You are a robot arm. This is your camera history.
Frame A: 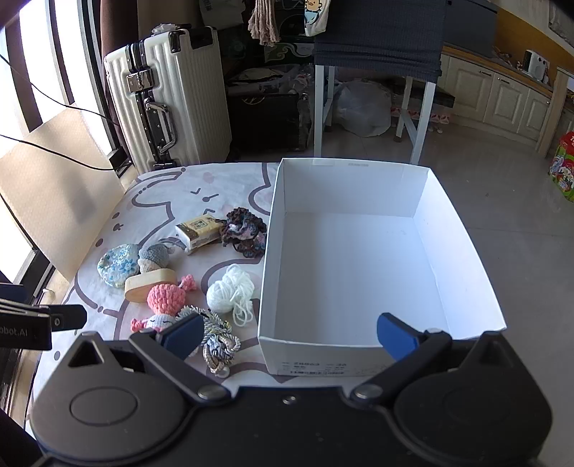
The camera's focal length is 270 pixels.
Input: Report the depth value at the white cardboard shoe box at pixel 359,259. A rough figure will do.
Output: It's roughly 16 in from the lens.
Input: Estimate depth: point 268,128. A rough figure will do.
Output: Approximately 36 in.
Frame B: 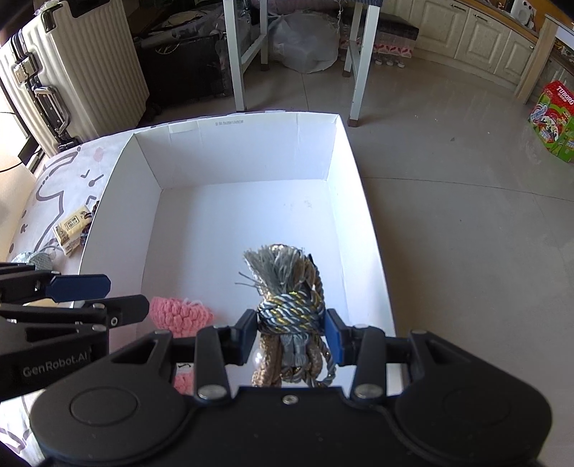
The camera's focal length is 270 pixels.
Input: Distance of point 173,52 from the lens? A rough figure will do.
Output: Roughly 23 in from the viewpoint.
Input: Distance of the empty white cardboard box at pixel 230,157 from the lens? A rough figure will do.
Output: Somewhere near 13 in.
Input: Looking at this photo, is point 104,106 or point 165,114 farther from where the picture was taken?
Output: The farther one is point 165,114.
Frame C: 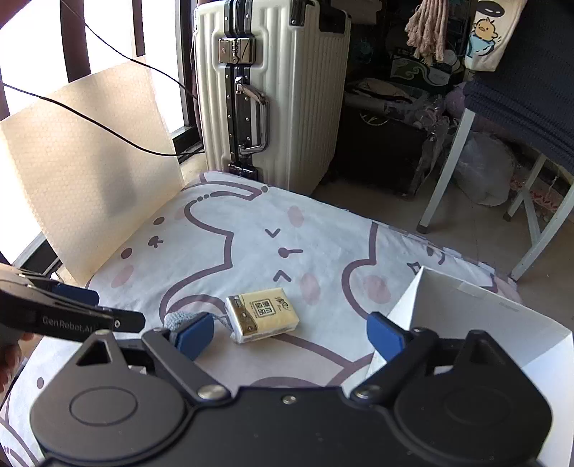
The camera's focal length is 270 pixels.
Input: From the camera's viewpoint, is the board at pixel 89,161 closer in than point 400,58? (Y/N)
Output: Y.
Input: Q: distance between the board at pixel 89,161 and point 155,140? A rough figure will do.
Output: That's roughly 6 in.
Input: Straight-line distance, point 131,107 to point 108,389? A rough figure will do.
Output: approx 19 in
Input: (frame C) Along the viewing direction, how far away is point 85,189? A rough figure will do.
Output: Its depth is about 13 in.
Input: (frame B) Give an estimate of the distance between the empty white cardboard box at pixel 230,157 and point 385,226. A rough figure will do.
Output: approx 14 in
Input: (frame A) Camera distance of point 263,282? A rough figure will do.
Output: 10 in from the camera.
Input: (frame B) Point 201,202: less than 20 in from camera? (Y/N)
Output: Y.
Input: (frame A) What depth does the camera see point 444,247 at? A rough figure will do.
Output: I'd say 14 in.
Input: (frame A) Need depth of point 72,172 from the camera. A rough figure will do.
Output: It's roughly 17 in from the lens.
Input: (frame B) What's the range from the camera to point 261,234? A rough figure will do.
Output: I'd say 13 in.
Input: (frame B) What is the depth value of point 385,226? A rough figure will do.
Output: I'd estimate 21 in.
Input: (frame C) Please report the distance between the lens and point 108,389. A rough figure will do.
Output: 2 in.
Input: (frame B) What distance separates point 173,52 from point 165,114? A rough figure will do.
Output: 8 in or so.
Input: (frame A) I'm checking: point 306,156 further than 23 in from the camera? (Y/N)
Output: Y.
